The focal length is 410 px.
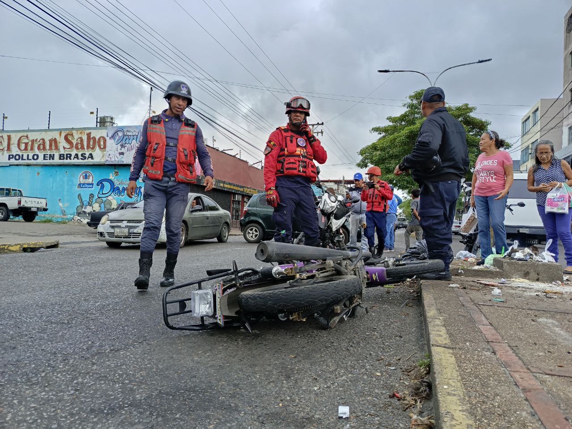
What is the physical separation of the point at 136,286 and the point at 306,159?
6.79 ft

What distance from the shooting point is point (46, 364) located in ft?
6.91

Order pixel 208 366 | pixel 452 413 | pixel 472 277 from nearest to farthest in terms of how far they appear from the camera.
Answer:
pixel 452 413 < pixel 208 366 < pixel 472 277

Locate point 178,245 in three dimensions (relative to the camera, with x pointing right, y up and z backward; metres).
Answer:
(-1.09, -0.31, -4.21)

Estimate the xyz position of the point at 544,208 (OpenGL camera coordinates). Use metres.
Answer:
(3.43, 0.07, -5.50)

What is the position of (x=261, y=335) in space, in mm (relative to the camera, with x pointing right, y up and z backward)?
(-157, -779, -2672)

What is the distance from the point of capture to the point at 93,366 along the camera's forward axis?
2.11 meters

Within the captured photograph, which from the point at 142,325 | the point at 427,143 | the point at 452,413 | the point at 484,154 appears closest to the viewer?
the point at 452,413

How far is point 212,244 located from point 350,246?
779cm

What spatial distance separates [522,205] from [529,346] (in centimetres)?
808

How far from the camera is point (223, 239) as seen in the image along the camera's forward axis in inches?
462

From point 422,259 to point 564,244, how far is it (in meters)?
2.53

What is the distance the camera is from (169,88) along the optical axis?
4148 millimetres

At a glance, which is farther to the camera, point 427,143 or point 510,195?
point 510,195

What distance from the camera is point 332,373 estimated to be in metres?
2.08

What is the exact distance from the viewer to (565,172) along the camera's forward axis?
5473mm

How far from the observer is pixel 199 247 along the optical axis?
9836 mm

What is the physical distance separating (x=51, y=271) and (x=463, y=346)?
4799 millimetres

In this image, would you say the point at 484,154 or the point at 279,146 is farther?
the point at 484,154

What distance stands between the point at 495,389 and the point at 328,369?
807mm

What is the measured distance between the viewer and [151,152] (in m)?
4.06

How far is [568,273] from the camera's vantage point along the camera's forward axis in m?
5.11

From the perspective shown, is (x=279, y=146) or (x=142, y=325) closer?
(x=142, y=325)
